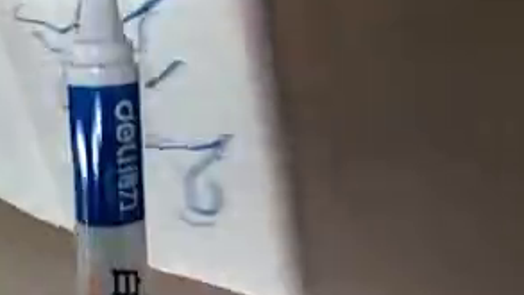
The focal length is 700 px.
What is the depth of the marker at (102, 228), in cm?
13.8
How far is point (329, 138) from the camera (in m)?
0.273
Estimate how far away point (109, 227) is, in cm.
13.3
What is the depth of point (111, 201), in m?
0.132
